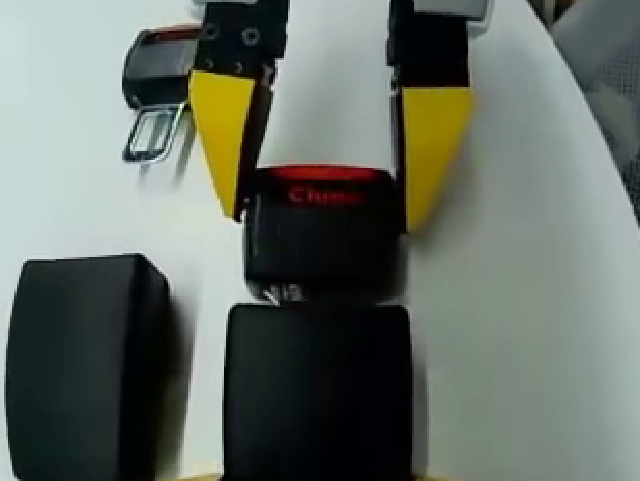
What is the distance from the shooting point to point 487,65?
23.0 centimetres

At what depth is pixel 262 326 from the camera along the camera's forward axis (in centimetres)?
11.4

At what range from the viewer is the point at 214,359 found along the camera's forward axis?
5.80 inches

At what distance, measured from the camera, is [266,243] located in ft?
0.459

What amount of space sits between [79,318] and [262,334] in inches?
2.37

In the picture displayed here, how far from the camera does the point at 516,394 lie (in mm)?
144

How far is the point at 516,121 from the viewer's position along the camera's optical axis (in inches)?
8.24

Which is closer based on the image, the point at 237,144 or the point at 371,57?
the point at 237,144

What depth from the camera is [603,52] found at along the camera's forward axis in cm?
23.5

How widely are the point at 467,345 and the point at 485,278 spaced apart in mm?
29

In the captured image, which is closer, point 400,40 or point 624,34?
point 400,40

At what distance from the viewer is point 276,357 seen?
0.363 ft

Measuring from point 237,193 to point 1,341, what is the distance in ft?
0.391

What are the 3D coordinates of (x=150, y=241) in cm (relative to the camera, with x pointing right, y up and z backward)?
(-6.8, 0.0, -16.9)

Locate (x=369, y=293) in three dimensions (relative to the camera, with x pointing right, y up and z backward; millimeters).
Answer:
(17, -18, -149)

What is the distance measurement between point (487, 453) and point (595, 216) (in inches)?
4.89

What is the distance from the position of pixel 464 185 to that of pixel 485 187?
0.033 ft

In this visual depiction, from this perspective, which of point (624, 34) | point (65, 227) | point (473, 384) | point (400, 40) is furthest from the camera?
point (624, 34)

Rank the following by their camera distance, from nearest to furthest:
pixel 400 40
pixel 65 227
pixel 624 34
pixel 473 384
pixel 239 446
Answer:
pixel 239 446 < pixel 400 40 < pixel 473 384 < pixel 65 227 < pixel 624 34

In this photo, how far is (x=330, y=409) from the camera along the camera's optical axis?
0.346ft

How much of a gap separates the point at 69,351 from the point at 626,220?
0.807 feet

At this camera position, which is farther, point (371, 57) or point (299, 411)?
point (371, 57)

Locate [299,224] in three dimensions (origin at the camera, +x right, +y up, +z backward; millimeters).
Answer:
(-7, 5, -141)
